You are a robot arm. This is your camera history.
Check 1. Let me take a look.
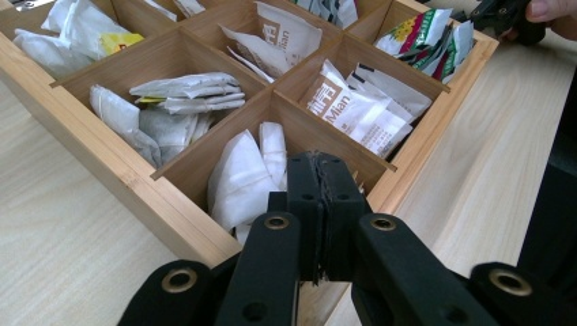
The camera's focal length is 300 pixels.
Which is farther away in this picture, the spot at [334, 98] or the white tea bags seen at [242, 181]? The spot at [334, 98].
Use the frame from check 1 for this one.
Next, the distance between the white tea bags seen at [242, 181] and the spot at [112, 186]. About 3.2 inches.
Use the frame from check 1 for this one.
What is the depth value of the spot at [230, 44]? About 7.6 inches.
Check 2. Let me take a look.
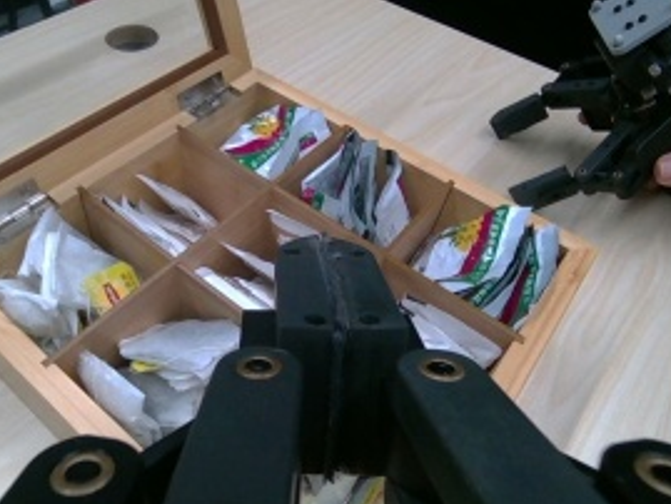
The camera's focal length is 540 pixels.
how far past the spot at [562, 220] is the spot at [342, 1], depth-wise About 7.1 inches.
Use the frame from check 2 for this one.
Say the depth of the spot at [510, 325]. About 10.1 inches.
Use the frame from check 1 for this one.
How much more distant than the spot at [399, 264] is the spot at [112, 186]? About 4.0 inches.
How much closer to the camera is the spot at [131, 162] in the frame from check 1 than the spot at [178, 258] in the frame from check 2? 5.0 inches.
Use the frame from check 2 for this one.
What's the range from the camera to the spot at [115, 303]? About 9.5 inches.
